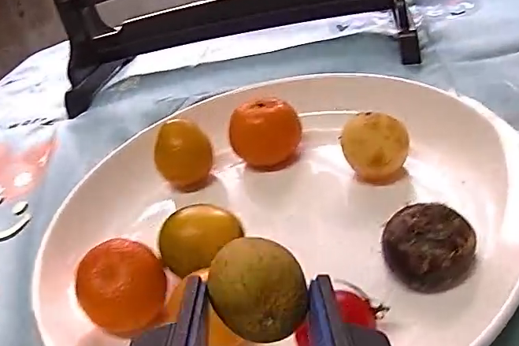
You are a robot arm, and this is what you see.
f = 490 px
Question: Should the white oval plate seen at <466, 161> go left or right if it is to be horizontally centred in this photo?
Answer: left

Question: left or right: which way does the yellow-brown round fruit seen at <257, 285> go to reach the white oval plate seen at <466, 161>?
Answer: right

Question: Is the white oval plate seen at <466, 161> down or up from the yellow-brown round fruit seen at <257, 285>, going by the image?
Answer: up

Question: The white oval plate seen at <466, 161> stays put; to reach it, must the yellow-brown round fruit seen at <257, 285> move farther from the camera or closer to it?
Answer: farther

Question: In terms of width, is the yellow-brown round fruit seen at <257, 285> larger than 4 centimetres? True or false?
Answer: false

